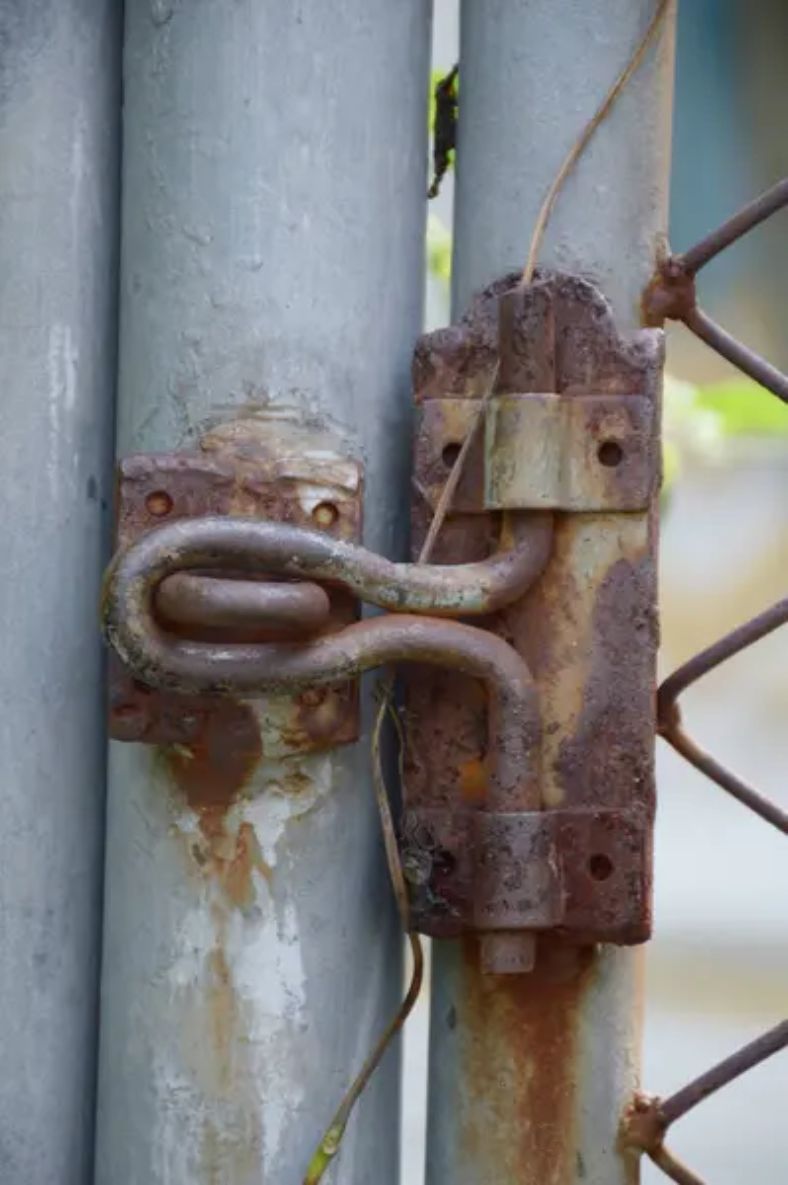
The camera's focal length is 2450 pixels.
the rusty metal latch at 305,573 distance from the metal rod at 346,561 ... 0.9 centimeters
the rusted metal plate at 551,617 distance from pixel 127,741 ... 8.8 centimeters
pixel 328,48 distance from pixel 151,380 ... 7.5 centimeters
